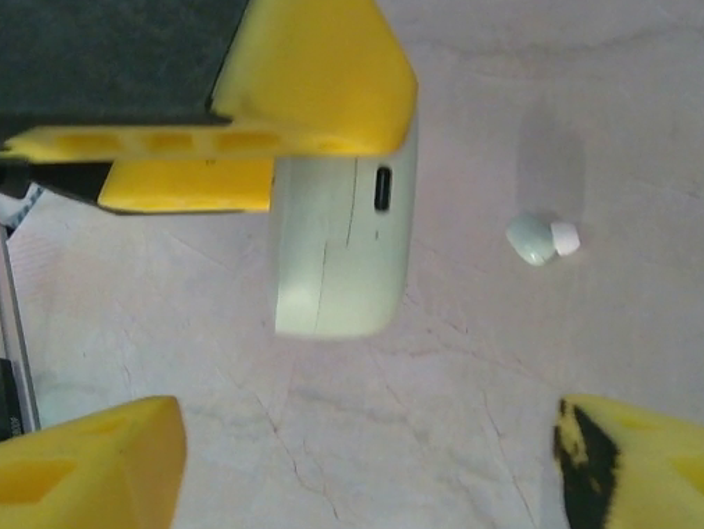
For a straight-on approach to the case, shift the end effector 0 inches left and 1 inch up.
